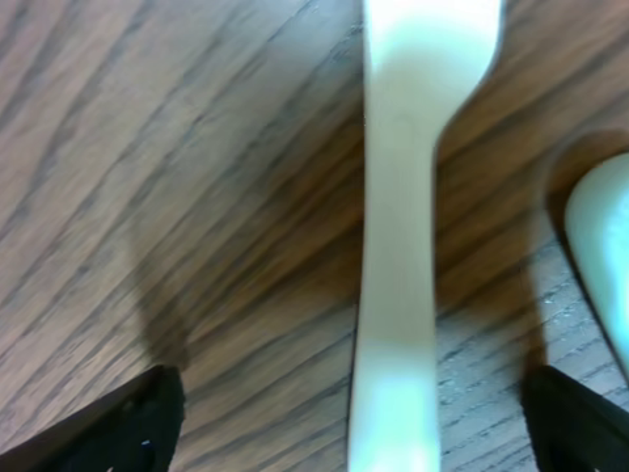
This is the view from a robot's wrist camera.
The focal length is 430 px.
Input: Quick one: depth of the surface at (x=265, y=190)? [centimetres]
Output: Approximately 8.8 cm.
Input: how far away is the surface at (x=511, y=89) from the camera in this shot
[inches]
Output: Approximately 2.9 in.
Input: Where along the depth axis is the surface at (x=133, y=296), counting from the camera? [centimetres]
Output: Approximately 10.1 cm.
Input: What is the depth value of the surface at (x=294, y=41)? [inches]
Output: Approximately 3.0 in.
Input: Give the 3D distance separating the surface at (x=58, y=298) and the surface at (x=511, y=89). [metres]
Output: Approximately 0.108 m.
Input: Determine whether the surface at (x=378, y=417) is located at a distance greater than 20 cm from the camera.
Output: Nope.
